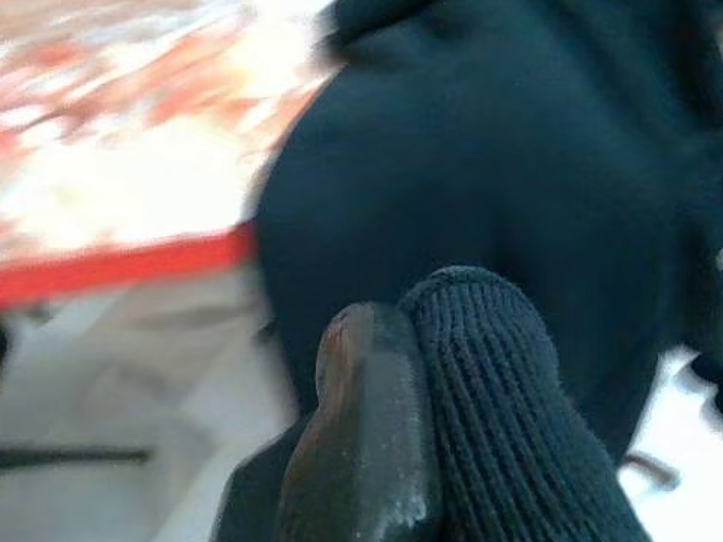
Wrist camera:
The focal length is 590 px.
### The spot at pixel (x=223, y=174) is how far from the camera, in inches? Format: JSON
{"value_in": 9.7}

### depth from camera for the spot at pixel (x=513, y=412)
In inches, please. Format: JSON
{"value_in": 2.5}

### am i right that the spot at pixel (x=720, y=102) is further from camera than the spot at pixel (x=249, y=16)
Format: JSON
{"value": false}

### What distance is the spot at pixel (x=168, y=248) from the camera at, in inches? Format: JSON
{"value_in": 9.5}

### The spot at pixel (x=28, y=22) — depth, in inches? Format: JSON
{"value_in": 17.4}

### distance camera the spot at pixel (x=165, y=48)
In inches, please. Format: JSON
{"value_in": 14.4}

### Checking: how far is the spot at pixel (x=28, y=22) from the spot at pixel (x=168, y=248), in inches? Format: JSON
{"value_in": 12.2}

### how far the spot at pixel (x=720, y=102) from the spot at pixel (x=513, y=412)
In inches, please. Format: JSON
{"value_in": 8.7}

